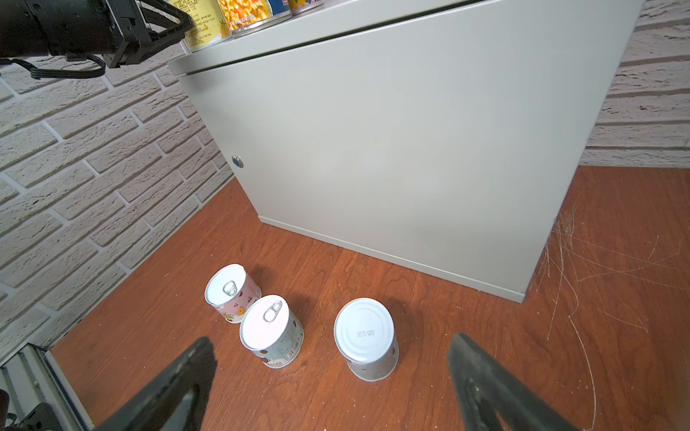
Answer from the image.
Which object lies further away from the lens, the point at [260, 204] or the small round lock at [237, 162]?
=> The point at [260, 204].
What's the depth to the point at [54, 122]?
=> 0.528 m.
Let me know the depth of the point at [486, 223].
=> 0.278 m.
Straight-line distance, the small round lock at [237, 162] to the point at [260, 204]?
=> 0.114 m.
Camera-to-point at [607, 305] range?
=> 0.301 m.
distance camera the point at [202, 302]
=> 0.486 m.
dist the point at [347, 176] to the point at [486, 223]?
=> 0.181 m.
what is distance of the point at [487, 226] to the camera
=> 0.279 m.
